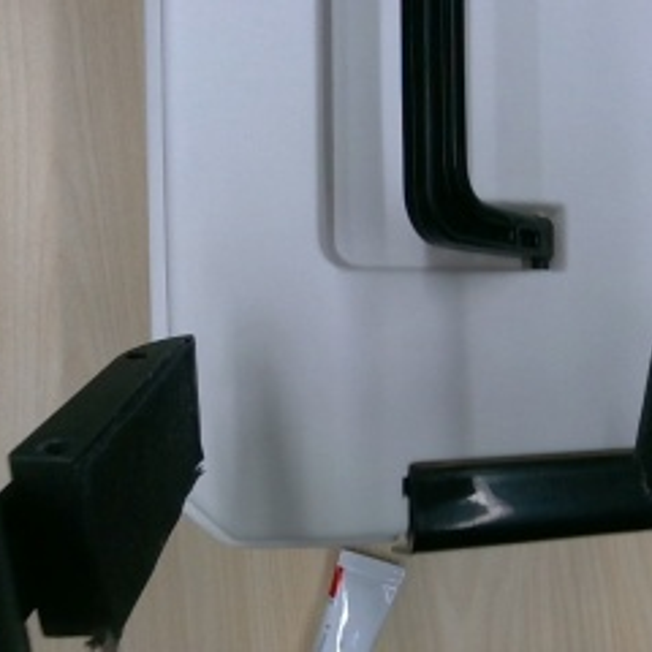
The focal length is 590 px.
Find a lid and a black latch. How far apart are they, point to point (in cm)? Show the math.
Lid: at (601, 205), depth ~ 14.4 cm
Black latch: at (525, 495), depth ~ 14.1 cm
Offset in the image plane ~ 7.3 cm
Depth offset = 14.4 - 14.1 = 0.3 cm
Straight-line distance = sqrt(offset in the image plane**2 + depth offset**2) = sqrt(7.3**2 + 0.3**2) = 7.3 cm
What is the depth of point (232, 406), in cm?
12.8
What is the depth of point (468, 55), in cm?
13.7
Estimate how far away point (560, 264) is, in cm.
14.2
